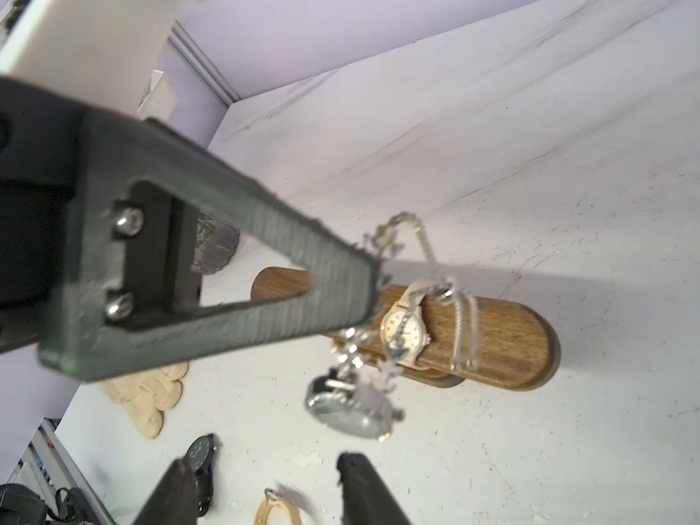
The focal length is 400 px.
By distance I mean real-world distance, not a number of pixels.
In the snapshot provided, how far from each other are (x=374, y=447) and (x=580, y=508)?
0.455 feet

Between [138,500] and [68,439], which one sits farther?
[68,439]

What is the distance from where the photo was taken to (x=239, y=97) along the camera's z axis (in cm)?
88.0

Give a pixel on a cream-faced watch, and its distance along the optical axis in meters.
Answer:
(404, 326), 0.293 meters

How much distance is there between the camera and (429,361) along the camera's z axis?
289 millimetres

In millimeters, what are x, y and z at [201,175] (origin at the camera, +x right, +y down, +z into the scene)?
(-36, -20, 91)

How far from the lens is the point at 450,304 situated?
0.291 m

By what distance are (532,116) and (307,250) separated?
41.9 cm

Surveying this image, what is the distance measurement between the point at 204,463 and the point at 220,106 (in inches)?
28.38

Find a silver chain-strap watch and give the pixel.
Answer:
[349,414]

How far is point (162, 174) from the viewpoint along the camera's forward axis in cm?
8.9

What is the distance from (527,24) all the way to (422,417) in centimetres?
43.1

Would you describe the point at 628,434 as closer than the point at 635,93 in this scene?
Yes

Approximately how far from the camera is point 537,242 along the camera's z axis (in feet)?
1.249

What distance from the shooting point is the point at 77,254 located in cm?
8.8

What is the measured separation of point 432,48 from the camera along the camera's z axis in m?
0.579

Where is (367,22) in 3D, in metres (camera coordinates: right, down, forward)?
(0.021, -0.347, 0.628)

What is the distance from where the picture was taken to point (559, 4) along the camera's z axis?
50.1cm

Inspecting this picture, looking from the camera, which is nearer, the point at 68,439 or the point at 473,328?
the point at 473,328
